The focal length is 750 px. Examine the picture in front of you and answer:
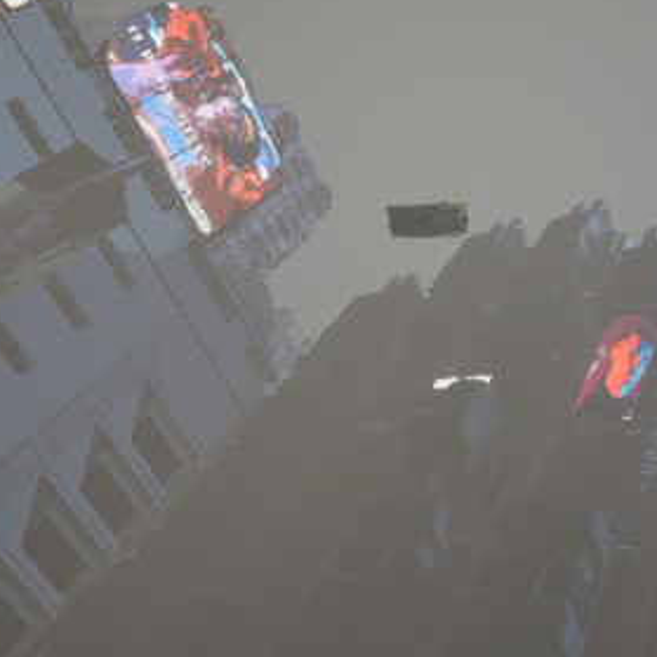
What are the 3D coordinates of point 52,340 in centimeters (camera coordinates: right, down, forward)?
(-2145, 107, 6066)

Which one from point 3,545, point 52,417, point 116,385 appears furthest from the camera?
point 116,385

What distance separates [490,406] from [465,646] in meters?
23.7

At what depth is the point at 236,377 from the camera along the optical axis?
74.7m

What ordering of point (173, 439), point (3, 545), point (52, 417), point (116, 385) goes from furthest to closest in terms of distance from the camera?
point (173, 439), point (116, 385), point (52, 417), point (3, 545)

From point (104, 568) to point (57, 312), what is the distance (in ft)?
72.6

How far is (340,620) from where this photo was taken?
165 ft

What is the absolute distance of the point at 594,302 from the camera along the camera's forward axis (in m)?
78.1

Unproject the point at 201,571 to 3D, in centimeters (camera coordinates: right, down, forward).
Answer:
(-1128, 2196, 6823)

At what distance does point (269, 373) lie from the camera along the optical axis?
3090 inches

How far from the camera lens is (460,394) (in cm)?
6261

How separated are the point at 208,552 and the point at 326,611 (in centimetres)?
2103

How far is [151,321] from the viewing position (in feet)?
223

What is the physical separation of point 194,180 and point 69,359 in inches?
863

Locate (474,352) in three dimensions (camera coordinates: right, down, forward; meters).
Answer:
(14.72, 2.51, 74.53)

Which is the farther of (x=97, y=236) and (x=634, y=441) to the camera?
(x=97, y=236)

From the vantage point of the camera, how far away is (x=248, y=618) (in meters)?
56.3

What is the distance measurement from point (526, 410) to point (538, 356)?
648 cm

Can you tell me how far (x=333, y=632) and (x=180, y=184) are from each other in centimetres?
4288

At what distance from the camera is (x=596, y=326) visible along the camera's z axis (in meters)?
74.0

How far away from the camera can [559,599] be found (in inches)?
1738

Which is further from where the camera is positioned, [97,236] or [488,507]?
[97,236]

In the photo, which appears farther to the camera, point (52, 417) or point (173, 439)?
point (173, 439)
